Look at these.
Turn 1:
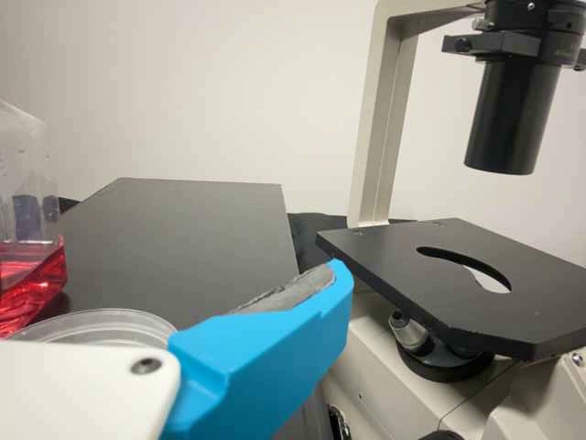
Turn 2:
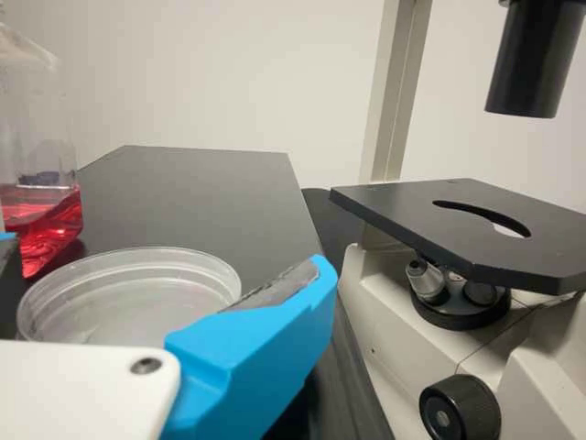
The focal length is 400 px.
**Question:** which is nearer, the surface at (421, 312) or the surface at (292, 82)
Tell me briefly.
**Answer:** The surface at (421, 312), by the look of it.

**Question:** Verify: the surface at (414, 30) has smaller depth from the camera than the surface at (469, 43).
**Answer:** Yes.

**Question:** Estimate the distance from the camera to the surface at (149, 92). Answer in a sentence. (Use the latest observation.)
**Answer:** The depth is 1039 mm.

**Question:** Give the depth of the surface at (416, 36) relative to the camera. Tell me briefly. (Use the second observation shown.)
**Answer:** Estimated at 379 mm.

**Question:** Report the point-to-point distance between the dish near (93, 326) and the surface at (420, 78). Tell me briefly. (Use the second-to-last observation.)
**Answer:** Somewhere around 993 mm.

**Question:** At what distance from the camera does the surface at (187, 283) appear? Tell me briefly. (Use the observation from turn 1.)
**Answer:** Around 308 mm.

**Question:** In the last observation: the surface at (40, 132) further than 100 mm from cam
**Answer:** Yes.

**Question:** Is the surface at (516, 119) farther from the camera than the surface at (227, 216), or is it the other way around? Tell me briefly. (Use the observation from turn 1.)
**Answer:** Farther: the surface at (227, 216)

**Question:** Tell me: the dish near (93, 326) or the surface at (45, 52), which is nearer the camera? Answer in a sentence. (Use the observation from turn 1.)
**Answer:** The dish near (93, 326) is closest.

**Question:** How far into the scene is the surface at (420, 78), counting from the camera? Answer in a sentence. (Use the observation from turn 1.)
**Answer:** It's roughly 1015 mm from the lens.

